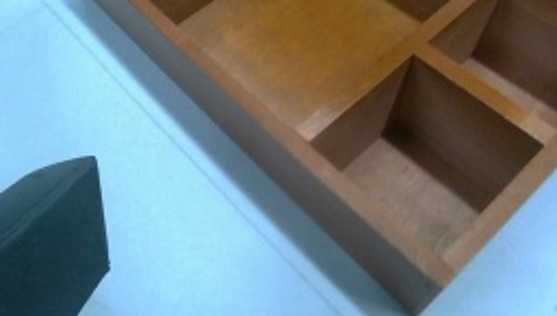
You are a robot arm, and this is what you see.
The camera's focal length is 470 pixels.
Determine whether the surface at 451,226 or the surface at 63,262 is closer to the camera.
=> the surface at 63,262
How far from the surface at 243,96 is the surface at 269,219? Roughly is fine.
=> approximately 6 centimeters
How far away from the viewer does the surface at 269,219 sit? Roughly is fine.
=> approximately 20 centimeters
